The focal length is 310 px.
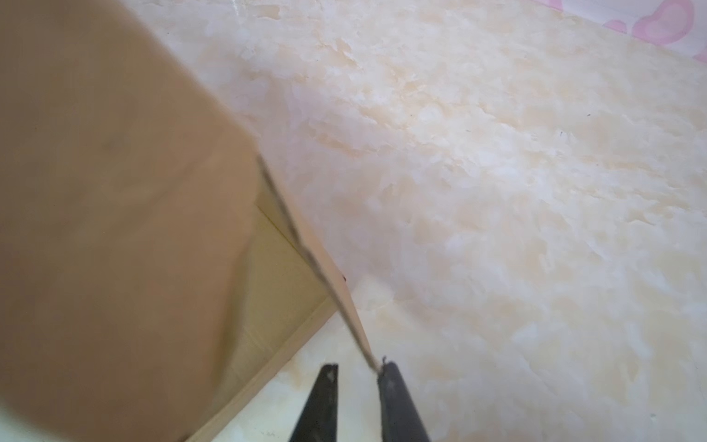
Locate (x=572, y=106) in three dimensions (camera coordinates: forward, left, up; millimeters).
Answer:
(344, -248, 122)

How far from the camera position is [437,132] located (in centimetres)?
32.2

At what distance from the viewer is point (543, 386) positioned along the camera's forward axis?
0.230m

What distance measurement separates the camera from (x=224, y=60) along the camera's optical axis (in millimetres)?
352

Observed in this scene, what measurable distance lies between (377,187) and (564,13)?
1.253 ft

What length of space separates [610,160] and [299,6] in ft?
1.331

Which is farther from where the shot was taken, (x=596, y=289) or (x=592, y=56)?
(x=592, y=56)

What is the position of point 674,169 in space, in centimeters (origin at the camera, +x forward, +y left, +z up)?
(31.4, -33.1, 5.0)

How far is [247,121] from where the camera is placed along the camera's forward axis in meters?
0.318

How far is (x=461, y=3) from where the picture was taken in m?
0.416

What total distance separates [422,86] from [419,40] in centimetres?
7.8

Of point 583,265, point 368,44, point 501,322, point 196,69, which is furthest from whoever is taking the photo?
point 368,44

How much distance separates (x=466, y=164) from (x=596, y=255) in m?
0.134

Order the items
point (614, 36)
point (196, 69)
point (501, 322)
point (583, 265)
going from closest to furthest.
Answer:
point (501, 322) < point (583, 265) < point (196, 69) < point (614, 36)

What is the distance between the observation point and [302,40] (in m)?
0.372

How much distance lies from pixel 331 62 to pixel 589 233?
313 mm

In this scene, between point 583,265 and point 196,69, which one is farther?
point 196,69

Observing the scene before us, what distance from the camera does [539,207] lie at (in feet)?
0.950

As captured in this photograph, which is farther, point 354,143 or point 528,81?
point 528,81

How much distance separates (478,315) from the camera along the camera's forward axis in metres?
0.248

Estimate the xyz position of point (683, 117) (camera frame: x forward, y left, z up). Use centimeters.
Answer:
(34.3, -37.6, 11.0)

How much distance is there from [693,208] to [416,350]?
0.304 meters

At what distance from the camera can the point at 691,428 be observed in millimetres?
222
